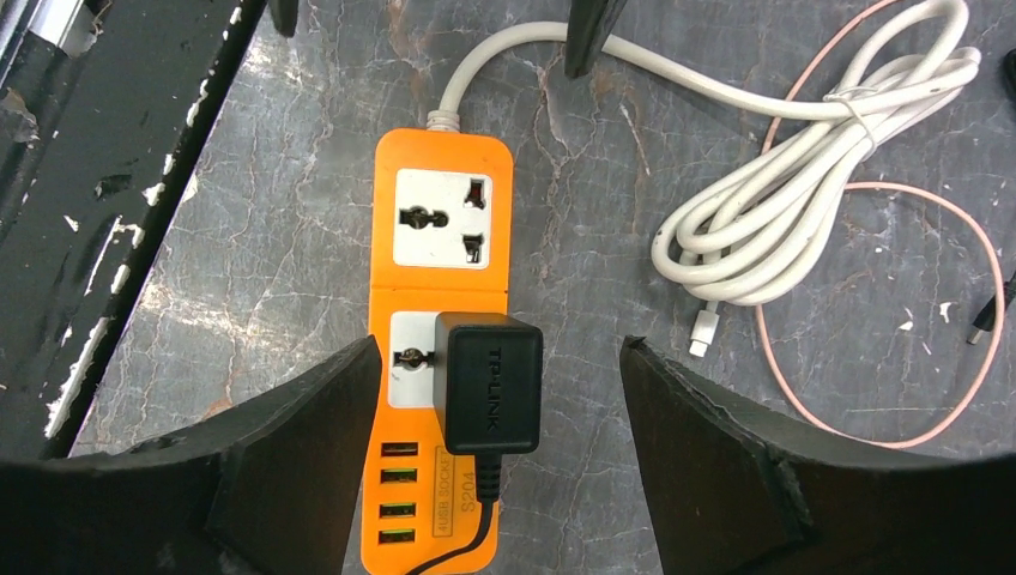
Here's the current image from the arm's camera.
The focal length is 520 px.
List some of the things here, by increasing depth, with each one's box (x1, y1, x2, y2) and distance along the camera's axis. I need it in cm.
1. black power adapter: [409, 313, 543, 575]; 13.7 cm
2. orange power strip: [361, 129, 514, 575]; 18.4 cm
3. coiled white cable: [428, 0, 981, 355]; 20.0 cm
4. black cable connector: [967, 273, 1016, 345]; 26.0 cm

